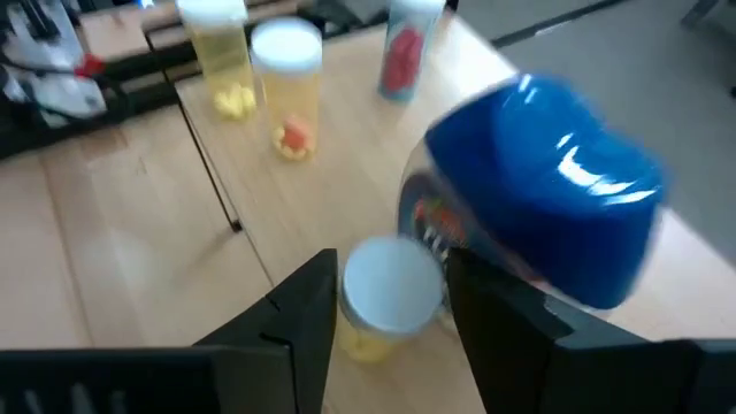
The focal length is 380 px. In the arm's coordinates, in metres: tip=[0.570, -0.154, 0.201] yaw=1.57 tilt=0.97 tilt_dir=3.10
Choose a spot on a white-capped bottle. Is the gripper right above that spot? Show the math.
White-capped bottle: at (391, 292)
Going straight down, the gripper lands at: (402, 268)
Error right in the image: about -0.005 m
Error up in the image: about -0.011 m
Image right, in the arm's axes = (cos(yaw), sin(yaw)) = (cos(1.57), sin(1.57)) = (0.001, 1.000)
Image up, in the arm's axes = (-sin(yaw), cos(yaw)) = (-1.000, 0.001)
Move = error right * image right + error up * image up = -0.005 * (0.001, 1.000) + (-0.011) * (-1.000, 0.001) = (0.011, -0.005) m
New position = tip + move = (0.570, -0.154) + (0.011, -0.005) = (0.581, -0.159) m
Distance to move = sqrt(0.011^2 + (-0.005)^2) = 0.012 m
Lined up (within 0.02 m)? 0.012 < 0.02, so yes
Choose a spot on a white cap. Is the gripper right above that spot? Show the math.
White cap: at (374, 270)
Going straight down, the gripper lands at: (402, 268)
Error right in the image: about -0.009 m
Error up in the image: about -0.005 m
Image right, in the arm's axes = (cos(yaw), sin(yaw)) = (cos(1.57), sin(1.57)) = (0.001, 1.000)
Image up, in the arm's axes = (-sin(yaw), cos(yaw)) = (-1.000, 0.001)
Move = error right * image right + error up * image up = -0.009 * (0.001, 1.000) + (-0.005) * (-1.000, 0.001) = (0.005, -0.009) m
New position = tip + move = (0.570, -0.154) + (0.005, -0.009) = (0.575, -0.163) m
Distance to move = sqrt(0.005^2 + (-0.009)^2) = 0.010 m
Lined up (within 0.02 m)? 0.010 < 0.02, so yes
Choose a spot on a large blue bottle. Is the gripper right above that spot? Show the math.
Large blue bottle: at (541, 219)
Going straight down, the gripper lands at: (402, 268)
Error right in the image: about 0.027 m
Error up in the image: about -0.002 m
Image right, in the arm's axes = (cos(yaw), sin(yaw)) = (cos(1.57), sin(1.57)) = (0.001, 1.000)
Image up, in the arm's axes = (-sin(yaw), cos(yaw)) = (-1.000, 0.001)
Move = error right * image right + error up * image up = 0.027 * (0.001, 1.000) + (-0.002) * (-1.000, 0.001) = (0.002, 0.027) m
New position = tip + move = (0.570, -0.154) + (0.002, 0.027) = (0.572, -0.127) m
Distance to move = sqrt(0.002^2 + 0.027^2) = 0.027 m
Lined up (within 0.02 m)? 0.027 >= 0.02, so no
